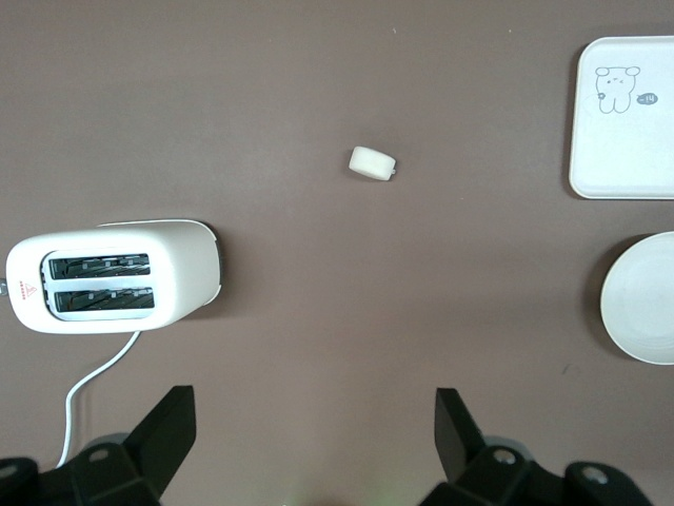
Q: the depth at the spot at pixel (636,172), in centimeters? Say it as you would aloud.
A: fifty-nine centimetres
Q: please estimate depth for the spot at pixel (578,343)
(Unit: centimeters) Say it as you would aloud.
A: sixty-three centimetres
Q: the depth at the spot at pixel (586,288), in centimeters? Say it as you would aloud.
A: sixty-two centimetres
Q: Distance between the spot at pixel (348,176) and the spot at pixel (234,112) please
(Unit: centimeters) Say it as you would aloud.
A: twenty centimetres
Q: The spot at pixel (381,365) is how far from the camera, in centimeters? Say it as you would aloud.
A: sixty-five centimetres
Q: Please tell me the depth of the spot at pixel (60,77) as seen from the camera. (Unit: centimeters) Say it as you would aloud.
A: sixty-two centimetres
